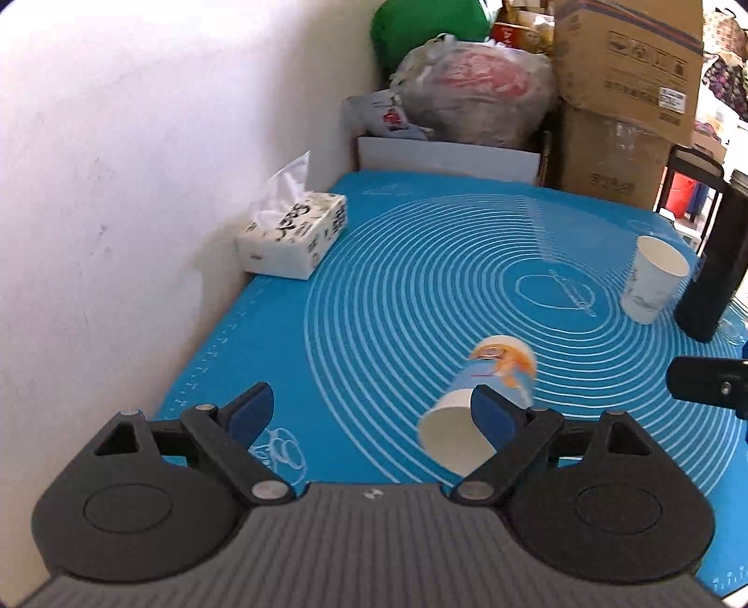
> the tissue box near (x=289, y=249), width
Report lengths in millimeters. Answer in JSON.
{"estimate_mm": 70}
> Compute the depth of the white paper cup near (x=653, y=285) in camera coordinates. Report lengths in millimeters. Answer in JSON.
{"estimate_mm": 272}
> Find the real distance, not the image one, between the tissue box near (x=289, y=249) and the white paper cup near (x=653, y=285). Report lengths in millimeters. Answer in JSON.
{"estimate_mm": 384}
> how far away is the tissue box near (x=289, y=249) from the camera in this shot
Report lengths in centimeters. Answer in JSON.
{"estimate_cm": 36}
